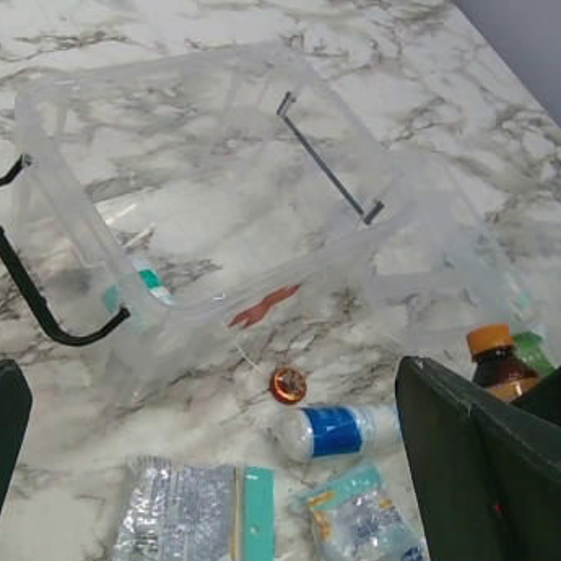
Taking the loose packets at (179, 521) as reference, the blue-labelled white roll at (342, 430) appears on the right side in the photo.
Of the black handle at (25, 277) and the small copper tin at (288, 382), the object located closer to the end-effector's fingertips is the black handle.
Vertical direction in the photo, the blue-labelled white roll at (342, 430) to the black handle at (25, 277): up.
